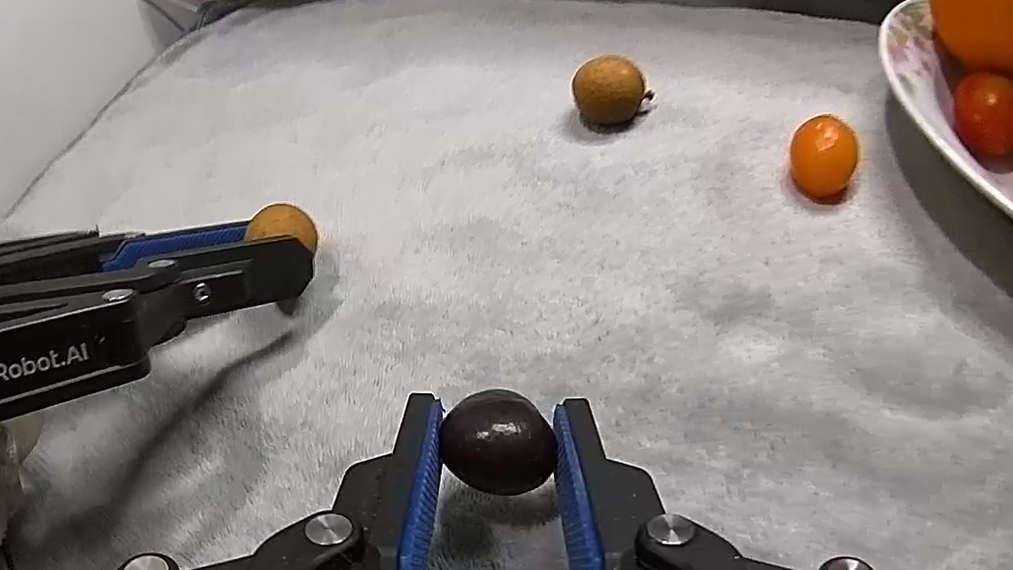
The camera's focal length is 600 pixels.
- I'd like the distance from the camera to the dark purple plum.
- 11.0cm.
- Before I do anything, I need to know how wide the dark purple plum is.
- 2.3cm.
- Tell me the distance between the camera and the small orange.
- 16.5cm.
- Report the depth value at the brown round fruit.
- 20.7cm.
